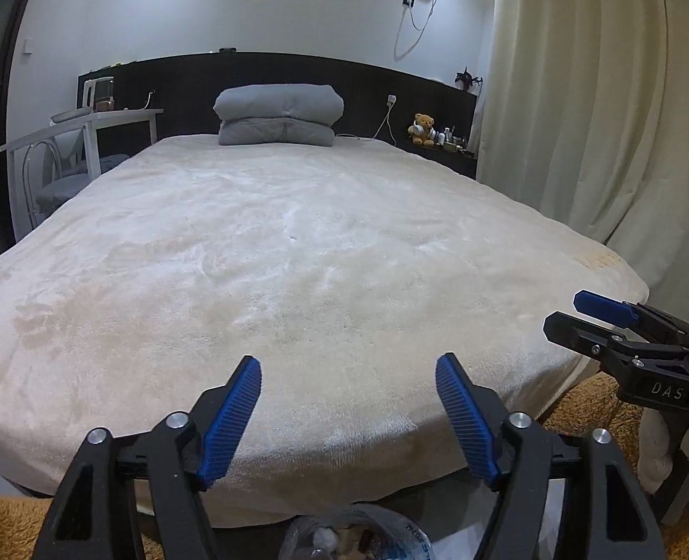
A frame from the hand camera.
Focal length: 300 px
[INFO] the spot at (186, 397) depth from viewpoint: 193 mm
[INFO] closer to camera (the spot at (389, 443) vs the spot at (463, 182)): the spot at (389, 443)
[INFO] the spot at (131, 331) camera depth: 216 mm
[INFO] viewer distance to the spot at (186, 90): 1475 mm
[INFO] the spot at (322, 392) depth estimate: 226 mm
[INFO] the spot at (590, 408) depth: 255 mm
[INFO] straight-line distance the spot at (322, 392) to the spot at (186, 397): 106 mm
